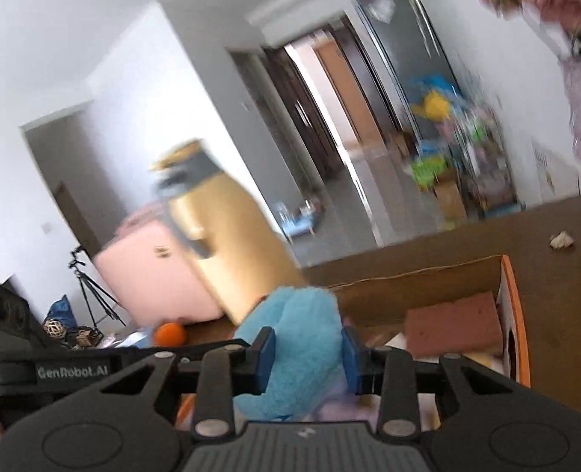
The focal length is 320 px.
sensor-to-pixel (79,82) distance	2.7 m
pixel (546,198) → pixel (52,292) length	3.3 m
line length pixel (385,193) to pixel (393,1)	1.8 m
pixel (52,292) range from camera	2.1 m
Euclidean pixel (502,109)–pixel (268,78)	3.1 m
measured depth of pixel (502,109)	1.3 m
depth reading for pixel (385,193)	3.0 m
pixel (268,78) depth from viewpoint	3.7 m
